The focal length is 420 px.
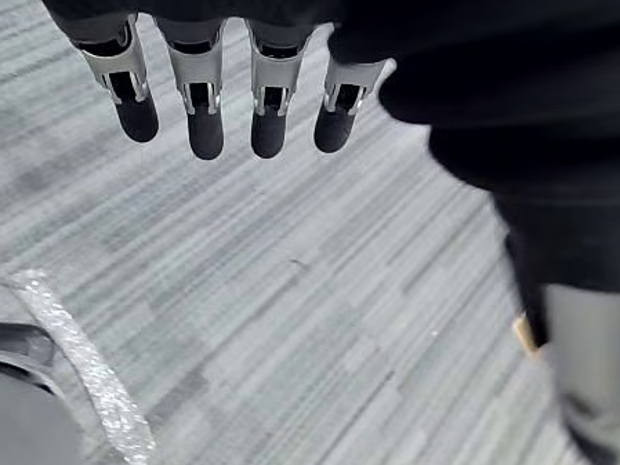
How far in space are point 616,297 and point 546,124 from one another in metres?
0.058

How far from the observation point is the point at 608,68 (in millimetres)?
77

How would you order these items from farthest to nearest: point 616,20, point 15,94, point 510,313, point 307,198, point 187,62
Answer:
point 510,313 > point 307,198 > point 15,94 > point 187,62 > point 616,20

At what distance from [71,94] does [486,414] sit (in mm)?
1160

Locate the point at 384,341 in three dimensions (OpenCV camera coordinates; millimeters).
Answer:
(158, 233, 931)

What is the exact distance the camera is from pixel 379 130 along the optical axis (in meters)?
1.038

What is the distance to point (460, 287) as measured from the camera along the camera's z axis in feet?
3.736

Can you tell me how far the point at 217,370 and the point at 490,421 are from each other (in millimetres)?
783

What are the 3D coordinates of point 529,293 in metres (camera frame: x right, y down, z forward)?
(0.073, 0.020, 0.148)

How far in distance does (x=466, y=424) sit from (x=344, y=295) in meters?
0.476

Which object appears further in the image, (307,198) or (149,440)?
(307,198)

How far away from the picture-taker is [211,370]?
0.682m

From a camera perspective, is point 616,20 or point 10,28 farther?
point 10,28

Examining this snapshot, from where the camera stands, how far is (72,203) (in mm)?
588

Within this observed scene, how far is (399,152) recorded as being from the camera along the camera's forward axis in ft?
3.537

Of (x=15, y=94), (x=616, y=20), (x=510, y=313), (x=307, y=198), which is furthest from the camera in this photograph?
(x=510, y=313)

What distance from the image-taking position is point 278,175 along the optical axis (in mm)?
821

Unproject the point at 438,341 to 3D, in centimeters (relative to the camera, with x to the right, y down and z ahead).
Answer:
(30.5, 26.0, 104.7)

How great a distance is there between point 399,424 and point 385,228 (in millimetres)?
417

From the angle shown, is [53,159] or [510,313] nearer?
[53,159]

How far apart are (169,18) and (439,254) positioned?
109.1 cm

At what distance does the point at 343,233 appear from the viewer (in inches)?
35.58

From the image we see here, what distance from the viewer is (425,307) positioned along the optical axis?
3.402 feet
